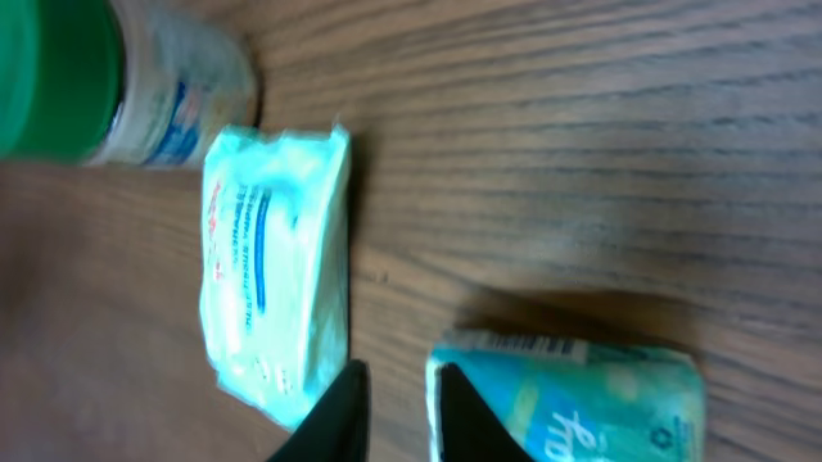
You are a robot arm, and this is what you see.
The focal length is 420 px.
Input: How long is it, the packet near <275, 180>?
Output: 12.1 cm
